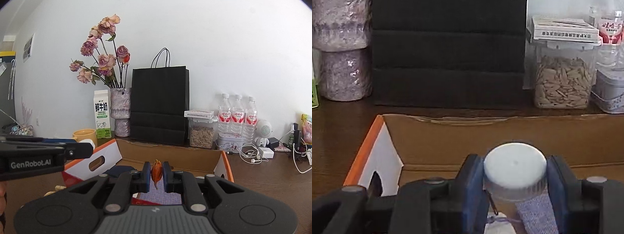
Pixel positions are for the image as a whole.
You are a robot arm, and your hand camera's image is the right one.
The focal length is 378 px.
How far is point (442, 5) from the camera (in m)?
0.590
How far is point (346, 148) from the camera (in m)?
0.461
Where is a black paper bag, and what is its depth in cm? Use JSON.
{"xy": [452, 2], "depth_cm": 59.0}
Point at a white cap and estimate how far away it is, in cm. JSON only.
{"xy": [514, 164], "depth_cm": 13.1}
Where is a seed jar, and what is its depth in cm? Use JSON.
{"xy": [564, 73], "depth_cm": 62.8}
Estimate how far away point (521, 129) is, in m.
0.429
